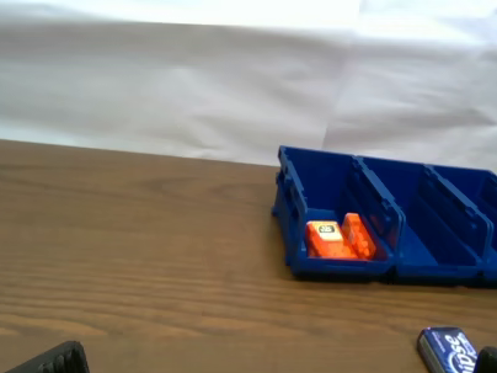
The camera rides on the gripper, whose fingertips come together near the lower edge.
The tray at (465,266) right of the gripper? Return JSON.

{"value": true}

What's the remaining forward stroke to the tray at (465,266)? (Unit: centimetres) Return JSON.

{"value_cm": 29}

